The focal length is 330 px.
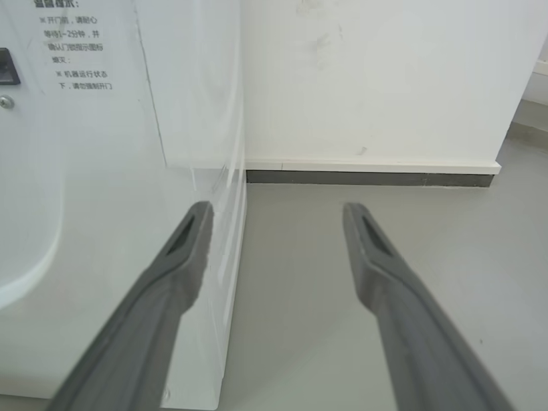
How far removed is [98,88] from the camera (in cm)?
18.1

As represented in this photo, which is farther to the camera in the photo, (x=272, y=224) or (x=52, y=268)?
(x=272, y=224)

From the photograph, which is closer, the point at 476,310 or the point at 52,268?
the point at 52,268

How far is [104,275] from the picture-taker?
28.1 centimetres

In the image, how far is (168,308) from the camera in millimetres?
77

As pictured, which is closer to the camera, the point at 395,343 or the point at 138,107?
the point at 395,343

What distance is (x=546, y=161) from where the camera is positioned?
1034 millimetres

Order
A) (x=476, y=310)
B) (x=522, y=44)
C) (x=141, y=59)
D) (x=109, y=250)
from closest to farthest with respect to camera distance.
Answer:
(x=141, y=59) → (x=109, y=250) → (x=476, y=310) → (x=522, y=44)

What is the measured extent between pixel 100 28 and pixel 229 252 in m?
0.391

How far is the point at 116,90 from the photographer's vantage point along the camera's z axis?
18.2 cm

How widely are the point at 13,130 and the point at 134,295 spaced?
0.712ft

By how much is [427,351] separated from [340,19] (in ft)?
2.470

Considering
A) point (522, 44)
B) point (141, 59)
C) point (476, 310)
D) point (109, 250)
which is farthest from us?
point (522, 44)

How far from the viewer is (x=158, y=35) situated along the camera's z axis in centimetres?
17.2

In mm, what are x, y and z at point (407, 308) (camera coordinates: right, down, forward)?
(30, 23, 76)

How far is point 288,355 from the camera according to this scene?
1.821 feet

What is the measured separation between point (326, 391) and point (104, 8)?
54.3 cm

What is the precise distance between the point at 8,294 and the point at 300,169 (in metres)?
0.700

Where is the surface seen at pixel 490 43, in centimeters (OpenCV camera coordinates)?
(47.0, -35.1, 69.6)

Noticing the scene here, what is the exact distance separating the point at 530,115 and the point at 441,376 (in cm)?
150.4

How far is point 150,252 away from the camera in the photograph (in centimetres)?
26.2

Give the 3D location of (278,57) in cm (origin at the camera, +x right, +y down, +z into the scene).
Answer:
(1.0, -33.6, 73.6)

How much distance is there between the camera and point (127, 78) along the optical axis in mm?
178
